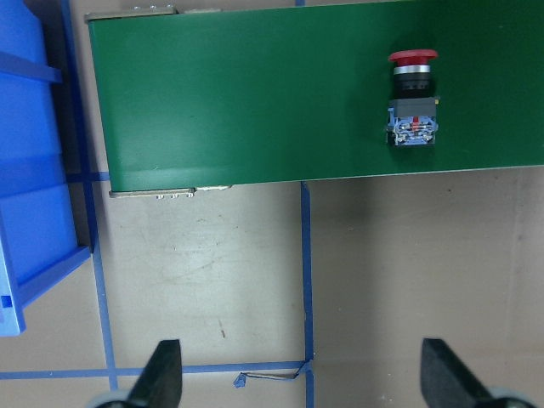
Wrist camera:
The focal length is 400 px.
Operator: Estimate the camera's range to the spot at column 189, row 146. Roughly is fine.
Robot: about 37 cm
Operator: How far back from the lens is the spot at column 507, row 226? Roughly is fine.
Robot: about 46 cm
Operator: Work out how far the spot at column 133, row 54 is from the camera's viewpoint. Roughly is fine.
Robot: about 35 cm
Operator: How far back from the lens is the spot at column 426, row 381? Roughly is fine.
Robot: about 14 cm
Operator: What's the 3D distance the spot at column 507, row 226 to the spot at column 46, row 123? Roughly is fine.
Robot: about 52 cm
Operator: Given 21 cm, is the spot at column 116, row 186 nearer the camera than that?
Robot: nope
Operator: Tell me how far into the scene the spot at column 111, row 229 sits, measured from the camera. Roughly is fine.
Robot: about 45 cm
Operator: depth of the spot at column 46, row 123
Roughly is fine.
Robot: about 40 cm
